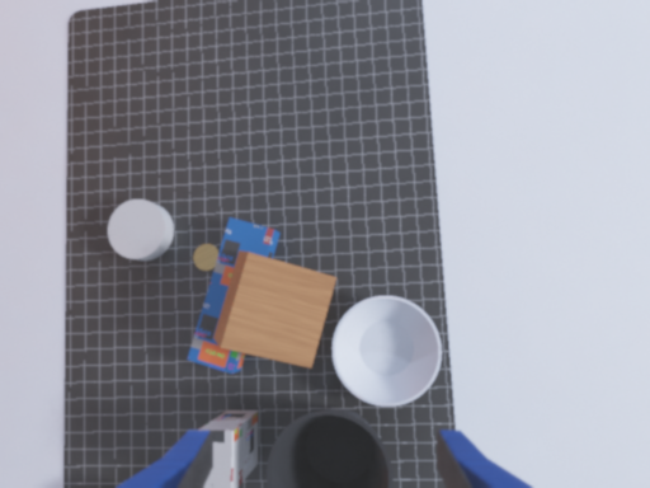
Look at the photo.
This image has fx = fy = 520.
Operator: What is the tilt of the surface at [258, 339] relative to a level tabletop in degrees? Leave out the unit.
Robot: 27
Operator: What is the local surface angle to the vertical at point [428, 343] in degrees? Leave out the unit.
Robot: 40
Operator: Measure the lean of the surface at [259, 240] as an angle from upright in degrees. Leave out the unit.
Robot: 90
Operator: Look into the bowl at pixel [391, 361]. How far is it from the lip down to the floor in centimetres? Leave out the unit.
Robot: 2
